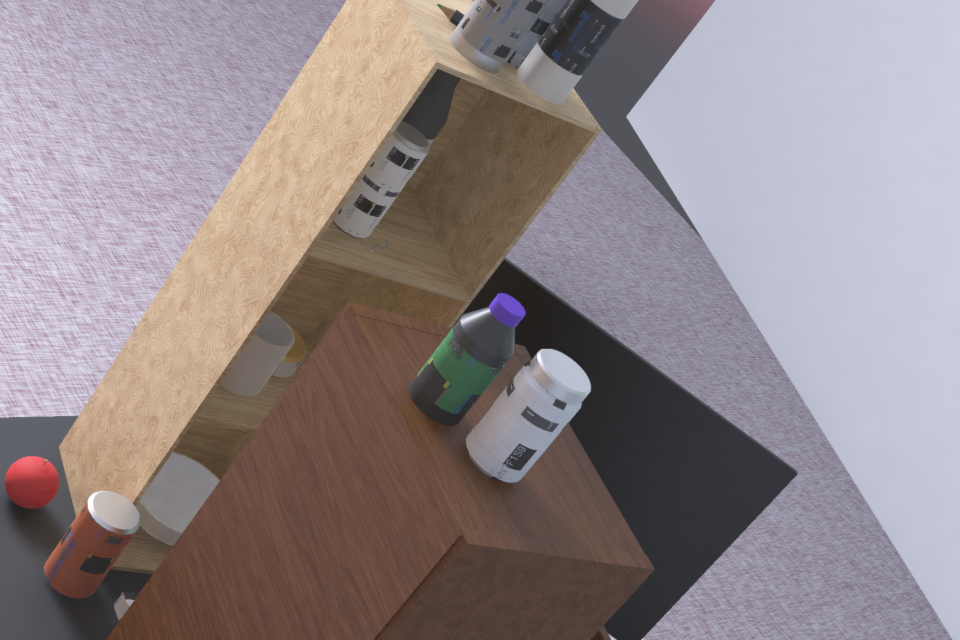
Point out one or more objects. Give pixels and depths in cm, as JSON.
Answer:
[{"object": "can", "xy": [382, 182], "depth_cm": 172.4}]

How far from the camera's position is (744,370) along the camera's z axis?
19.513 feet

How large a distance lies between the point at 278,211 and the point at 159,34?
11.916ft

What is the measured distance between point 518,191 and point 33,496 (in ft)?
2.233

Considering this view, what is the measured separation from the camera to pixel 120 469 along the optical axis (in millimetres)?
1888

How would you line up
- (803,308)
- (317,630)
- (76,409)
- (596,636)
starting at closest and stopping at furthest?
(317,630)
(596,636)
(76,409)
(803,308)

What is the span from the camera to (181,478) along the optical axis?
207.1cm

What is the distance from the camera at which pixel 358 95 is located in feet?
5.466

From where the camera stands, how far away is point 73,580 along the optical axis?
5.966ft

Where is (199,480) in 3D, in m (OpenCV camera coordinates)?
(-0.368, 0.211, 2.074)

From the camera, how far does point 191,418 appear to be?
5.864 feet

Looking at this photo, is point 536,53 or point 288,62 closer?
point 536,53

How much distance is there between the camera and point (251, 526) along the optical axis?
1535mm

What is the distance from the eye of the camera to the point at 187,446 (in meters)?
2.114

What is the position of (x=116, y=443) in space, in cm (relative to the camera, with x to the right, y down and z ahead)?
(-43.9, 14.9, 191.0)

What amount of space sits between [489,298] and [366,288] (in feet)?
0.516

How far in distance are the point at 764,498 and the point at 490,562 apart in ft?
2.585
